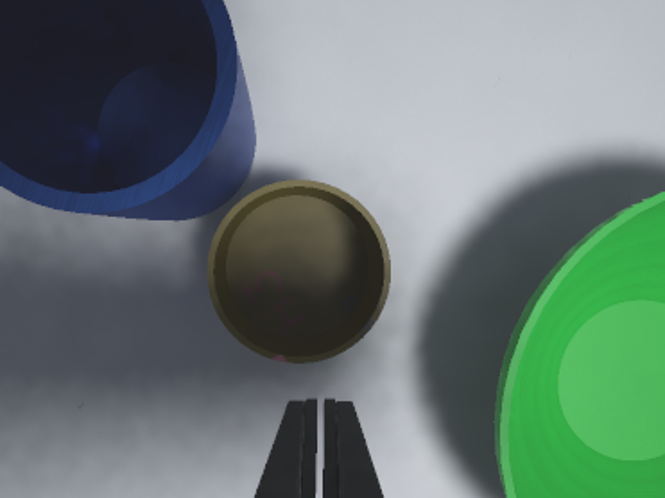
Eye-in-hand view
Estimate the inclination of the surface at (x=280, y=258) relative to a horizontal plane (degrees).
0°

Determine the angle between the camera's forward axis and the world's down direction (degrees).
4°

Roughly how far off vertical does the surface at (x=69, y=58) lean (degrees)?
1°

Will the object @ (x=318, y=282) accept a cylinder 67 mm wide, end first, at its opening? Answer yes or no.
no

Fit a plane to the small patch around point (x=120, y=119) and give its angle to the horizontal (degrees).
0°

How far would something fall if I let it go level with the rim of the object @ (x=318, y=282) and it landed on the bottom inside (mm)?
27 mm

